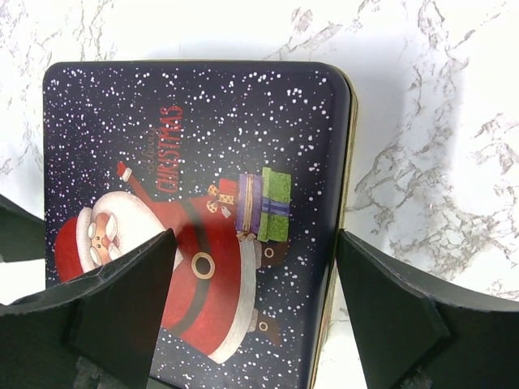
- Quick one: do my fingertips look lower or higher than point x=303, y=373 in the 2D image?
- The fingertips are higher in the 2D image.
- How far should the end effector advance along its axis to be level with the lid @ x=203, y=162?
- Approximately 23 millimeters.
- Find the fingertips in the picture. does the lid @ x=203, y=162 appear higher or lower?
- The lid @ x=203, y=162 is higher in the picture.
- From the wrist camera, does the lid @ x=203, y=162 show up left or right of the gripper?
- Hmm, left.
